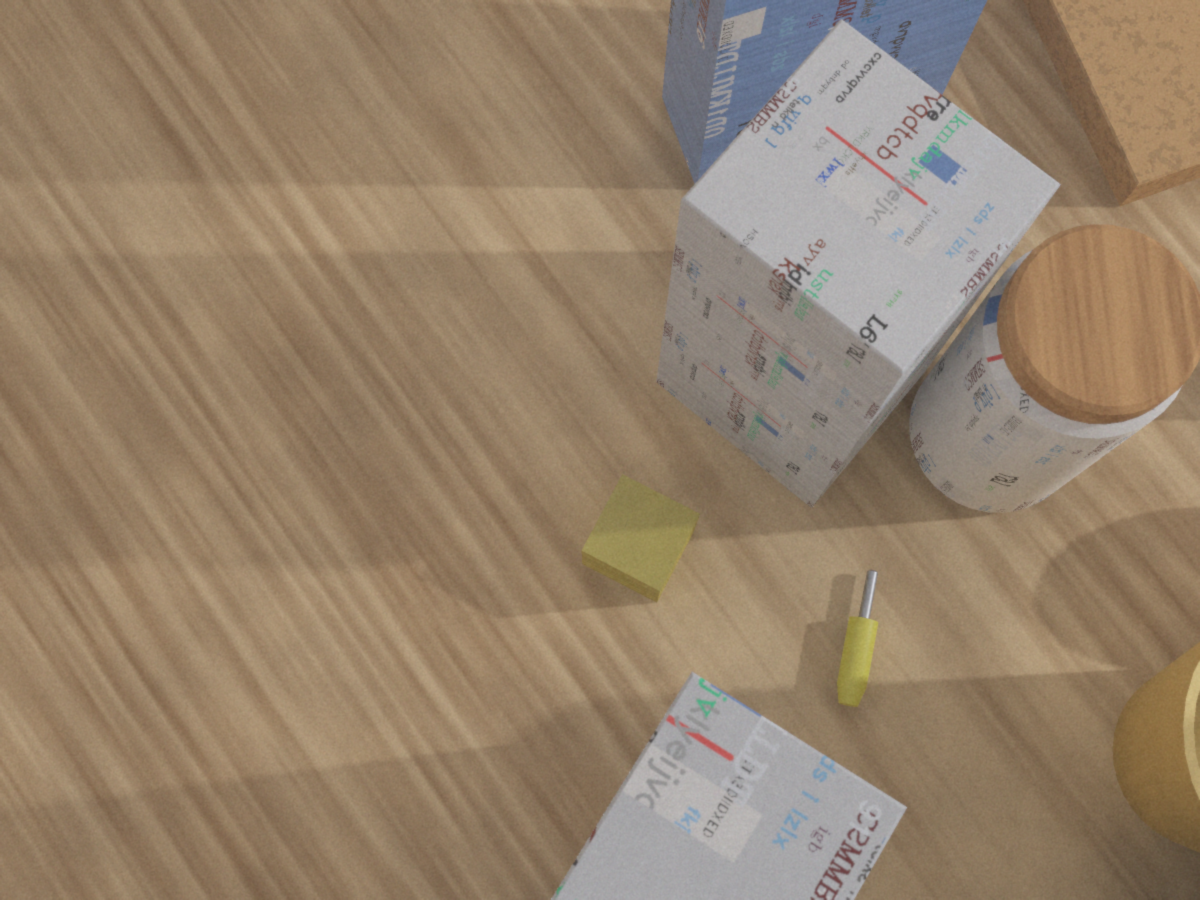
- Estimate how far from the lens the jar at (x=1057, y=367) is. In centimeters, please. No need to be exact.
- ~46 cm.
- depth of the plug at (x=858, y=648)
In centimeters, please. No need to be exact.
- ~57 cm.
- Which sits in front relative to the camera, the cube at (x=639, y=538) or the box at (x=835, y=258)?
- The box.
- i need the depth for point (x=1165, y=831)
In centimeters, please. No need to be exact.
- ~55 cm.
